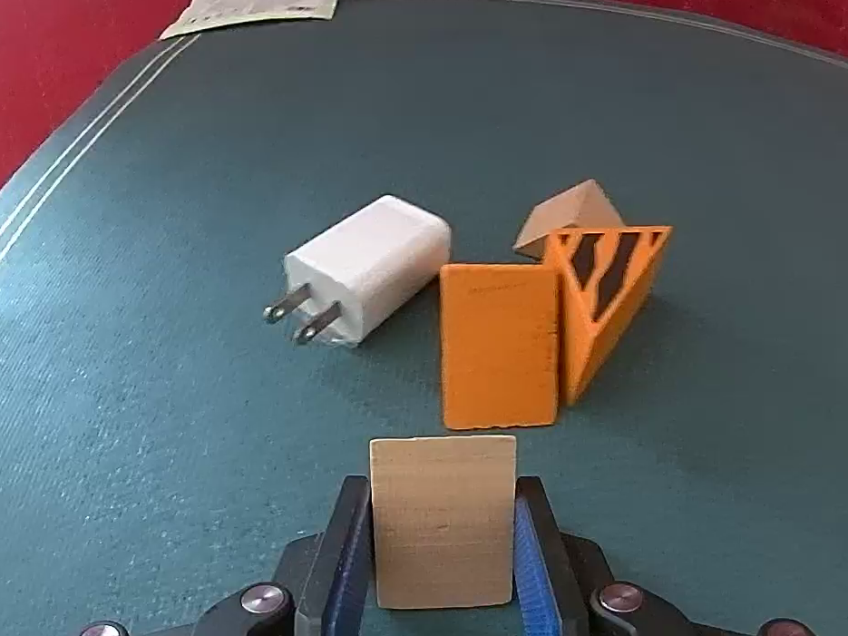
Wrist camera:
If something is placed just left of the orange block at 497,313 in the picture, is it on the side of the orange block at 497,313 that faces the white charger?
Yes.

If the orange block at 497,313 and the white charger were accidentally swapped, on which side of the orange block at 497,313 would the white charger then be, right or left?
Right.

